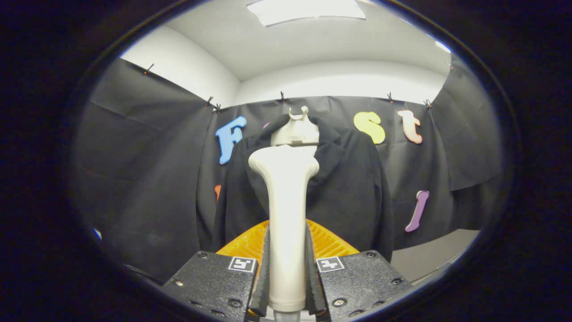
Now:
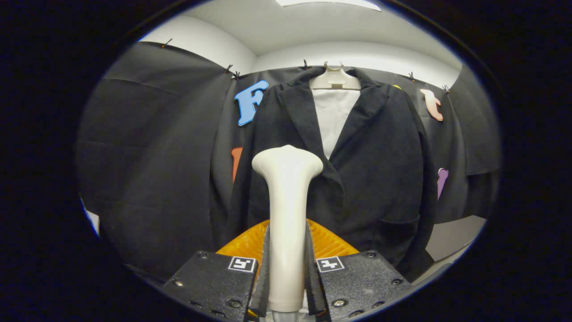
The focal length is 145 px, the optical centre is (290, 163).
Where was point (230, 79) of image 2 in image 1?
[211, 113]
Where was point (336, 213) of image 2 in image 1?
hidden
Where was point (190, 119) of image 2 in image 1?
[175, 156]
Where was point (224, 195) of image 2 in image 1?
[209, 225]
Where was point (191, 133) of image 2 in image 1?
[176, 169]
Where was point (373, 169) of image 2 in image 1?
hidden
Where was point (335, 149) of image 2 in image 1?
hidden
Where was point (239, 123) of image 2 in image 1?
[220, 161]
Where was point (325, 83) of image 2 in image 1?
[286, 137]
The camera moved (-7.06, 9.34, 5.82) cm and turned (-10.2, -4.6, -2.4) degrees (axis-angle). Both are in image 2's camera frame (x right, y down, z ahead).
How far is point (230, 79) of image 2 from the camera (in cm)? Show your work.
Same point in image 1: (211, 113)
Lens distortion: too large to triangulate
Depth ≈ 93.3 cm
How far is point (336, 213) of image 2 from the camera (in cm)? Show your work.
Same point in image 1: hidden, so can't triangulate
Depth ≈ 22.5 cm
